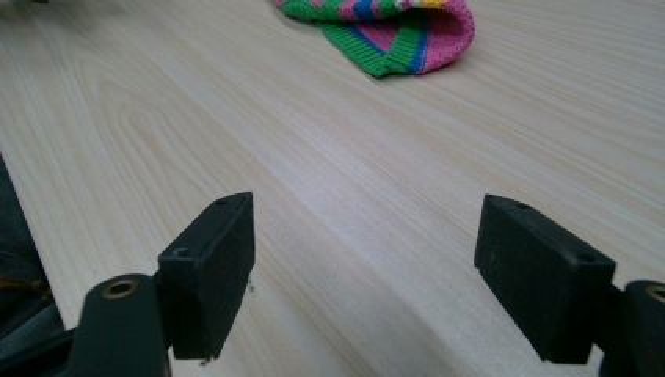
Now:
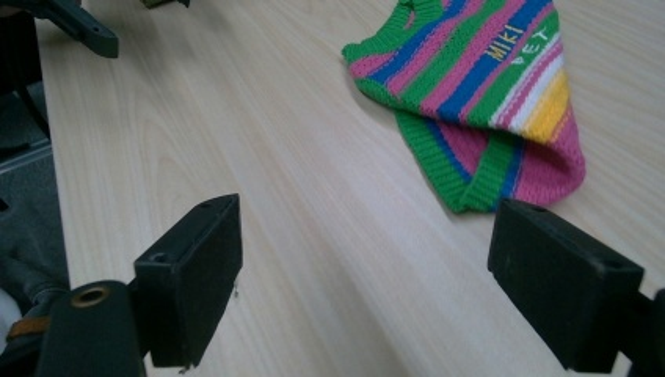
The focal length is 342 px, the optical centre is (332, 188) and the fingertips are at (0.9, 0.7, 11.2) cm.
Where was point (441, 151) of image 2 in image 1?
[362, 42]
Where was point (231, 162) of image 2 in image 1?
[174, 76]
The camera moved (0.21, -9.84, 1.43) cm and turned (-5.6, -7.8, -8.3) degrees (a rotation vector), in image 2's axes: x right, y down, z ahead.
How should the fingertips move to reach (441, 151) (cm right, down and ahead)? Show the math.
In image 1: (362, 42)
Lens distortion: small
Corrected for the turn = (362, 42) rotated by (5.6, 7.8, 8.3) degrees = (437, 6)
Shift in y = 6 - 151 = -145 px
Pixels from centre = 6 - 188 = -182 px
Depth = (focal length · move down - pixels from centre · move ahead) / shift = (342 · (-9.84) - (-182) · 1.43) / (-145) = (-3365.28 - (-260.26)) / (-145) = -3105.02 / (-145) = 21.4 cm
Right of the camera = (x - centre x) · depth / focal length = (441 - 332) · 21.4 / 342 = 6.8 cm
Down from the camera = (y - centre y) · depth / focal length = (151 - 188) · 21.4 / 342 = -2.3 cm
Offset = (right, down, depth) - fingertips = (6.8, -2.3, 21.4) - (0.9, 0.7, 11.2) = (5.9, -3.0, 10.2) cm
Would closing now pinch that exact spot? no
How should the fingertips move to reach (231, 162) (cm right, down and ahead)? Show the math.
In image 1: (174, 76)
Lens distortion: small
Corrected for the turn = (174, 76) rotated by (5.6, 7.8, 8.3) degrees = (242, 26)
Shift in y = 26 - 162 = -136 px
Pixels from centre = 26 - 188 = -162 px
Depth = (focal length · move down - pixels from centre · move ahead) / shift = (342 · (-9.84) - (-162) · 1.43) / (-136) = (-3365.28 - (-231.66)) / (-136) = -3133.62 / (-136) = 23.0 cm
Right of the camera = (x - centre x) · depth / focal length = (231 - 332) · 23.0 / 342 = -6.8 cm
Down from the camera = (y - centre y) · depth / focal length = (162 - 188) · 23.0 / 342 = -1.7 cm
Offset = (right, down, depth) - fingertips = (-6.8, -1.7, 23.0) - (0.9, 0.7, 11.2) = (-7.7, -2.4, 11.8) cm
Would closing now pinch that exact spot? no
